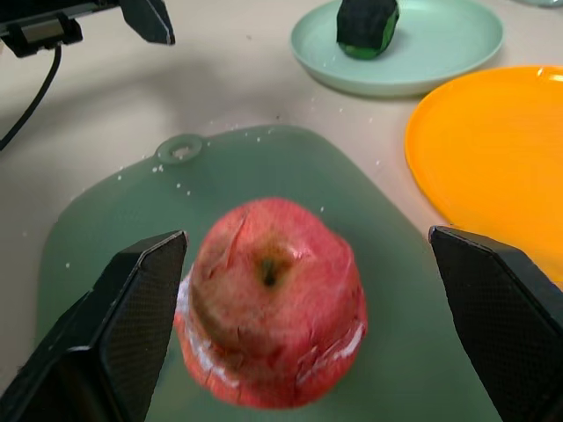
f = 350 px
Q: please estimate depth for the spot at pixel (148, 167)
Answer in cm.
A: The spot at pixel (148, 167) sits about 26.0 cm away.
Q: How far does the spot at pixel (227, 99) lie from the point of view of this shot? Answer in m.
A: The depth is 0.316 m.
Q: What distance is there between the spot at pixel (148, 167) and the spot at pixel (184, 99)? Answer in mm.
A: They're about 96 mm apart.
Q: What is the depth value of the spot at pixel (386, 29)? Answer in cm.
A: The spot at pixel (386, 29) sits about 31.6 cm away.
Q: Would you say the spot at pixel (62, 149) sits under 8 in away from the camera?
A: No.
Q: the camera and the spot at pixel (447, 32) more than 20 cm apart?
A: Yes.
